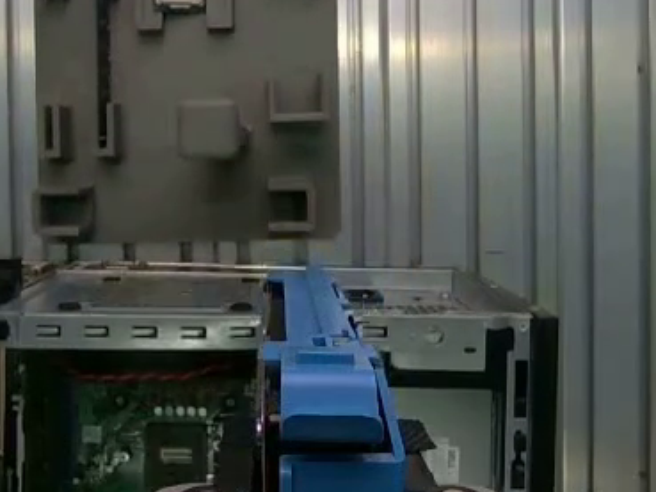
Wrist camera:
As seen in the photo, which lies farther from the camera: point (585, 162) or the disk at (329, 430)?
point (585, 162)
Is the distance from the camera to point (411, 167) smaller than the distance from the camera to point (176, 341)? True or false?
false
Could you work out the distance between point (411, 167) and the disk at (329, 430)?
15.1 in
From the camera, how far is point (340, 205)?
19.3 in
